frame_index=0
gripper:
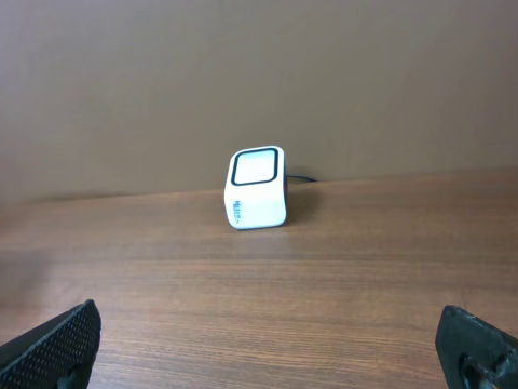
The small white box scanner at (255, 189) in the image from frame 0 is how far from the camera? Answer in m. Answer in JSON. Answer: {"value_m": 0.508}
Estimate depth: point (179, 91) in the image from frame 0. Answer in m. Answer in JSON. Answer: {"value_m": 0.628}
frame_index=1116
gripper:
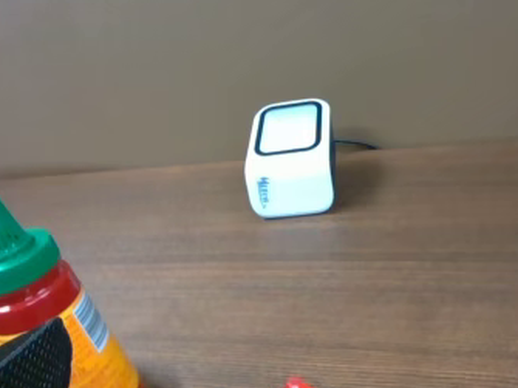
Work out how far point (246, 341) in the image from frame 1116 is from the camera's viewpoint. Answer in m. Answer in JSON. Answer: {"value_m": 0.380}
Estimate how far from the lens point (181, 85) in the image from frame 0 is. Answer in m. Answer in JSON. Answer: {"value_m": 0.622}
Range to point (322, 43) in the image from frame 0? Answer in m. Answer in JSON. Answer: {"value_m": 0.530}
